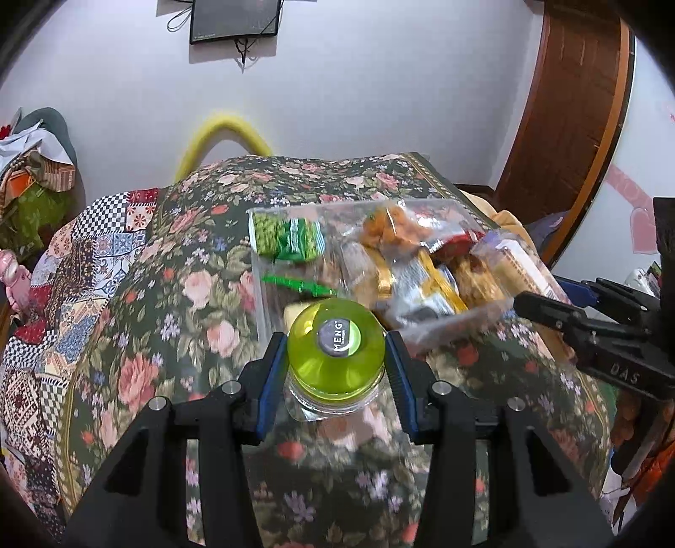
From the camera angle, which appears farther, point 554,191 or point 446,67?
point 554,191

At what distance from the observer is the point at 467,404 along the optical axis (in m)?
0.065

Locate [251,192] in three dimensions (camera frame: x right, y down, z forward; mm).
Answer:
(-140, -129, 389)

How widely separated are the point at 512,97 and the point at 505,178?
2.412ft

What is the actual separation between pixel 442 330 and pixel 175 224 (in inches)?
16.46

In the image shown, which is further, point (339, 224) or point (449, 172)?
point (449, 172)

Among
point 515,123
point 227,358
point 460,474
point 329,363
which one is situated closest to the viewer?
point 460,474

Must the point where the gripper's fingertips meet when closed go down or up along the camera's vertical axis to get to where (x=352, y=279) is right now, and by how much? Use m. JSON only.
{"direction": "up", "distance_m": 0.029}

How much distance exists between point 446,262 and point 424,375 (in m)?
0.188

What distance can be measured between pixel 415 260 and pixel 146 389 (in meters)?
0.278

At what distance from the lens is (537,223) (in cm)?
136.4

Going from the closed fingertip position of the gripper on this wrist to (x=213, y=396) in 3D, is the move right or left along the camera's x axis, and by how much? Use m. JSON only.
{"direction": "left", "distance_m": 0.039}

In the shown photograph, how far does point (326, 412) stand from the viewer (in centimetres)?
10.7

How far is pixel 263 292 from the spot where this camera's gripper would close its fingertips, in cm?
8.1

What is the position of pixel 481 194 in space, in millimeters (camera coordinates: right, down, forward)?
(1278, -690, 1986)

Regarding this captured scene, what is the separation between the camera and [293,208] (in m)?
0.254

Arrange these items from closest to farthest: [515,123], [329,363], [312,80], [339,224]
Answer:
[329,363] → [339,224] → [312,80] → [515,123]

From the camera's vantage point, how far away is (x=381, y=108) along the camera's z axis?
1261 mm

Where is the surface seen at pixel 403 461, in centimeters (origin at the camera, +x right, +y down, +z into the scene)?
(5.2, 15.1, 16.1)

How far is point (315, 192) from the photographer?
463mm

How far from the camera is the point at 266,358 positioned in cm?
9.3

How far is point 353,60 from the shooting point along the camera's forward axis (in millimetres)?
1001

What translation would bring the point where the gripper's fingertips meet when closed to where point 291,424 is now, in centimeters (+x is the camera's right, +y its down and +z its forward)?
(-3.9, 9.2, 5.7)

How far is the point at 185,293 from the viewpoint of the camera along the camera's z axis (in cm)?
24.9

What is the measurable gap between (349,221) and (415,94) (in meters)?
1.453

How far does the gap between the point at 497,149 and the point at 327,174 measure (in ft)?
6.455

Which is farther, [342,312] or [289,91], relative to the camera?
[289,91]
